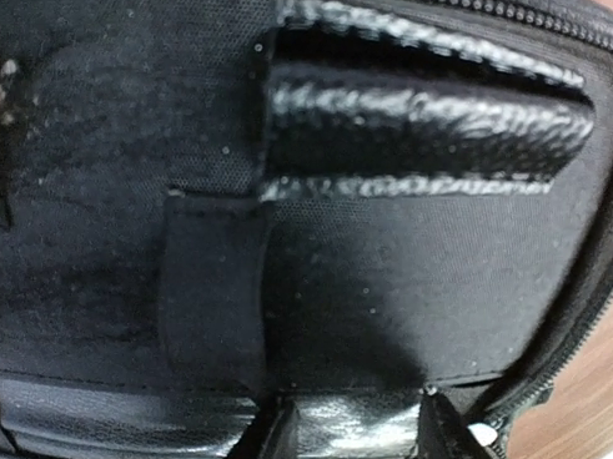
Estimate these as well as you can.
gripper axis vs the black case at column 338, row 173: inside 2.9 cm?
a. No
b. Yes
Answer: a
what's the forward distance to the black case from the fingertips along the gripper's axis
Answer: 0.8 cm
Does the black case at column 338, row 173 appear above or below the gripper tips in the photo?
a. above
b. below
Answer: a
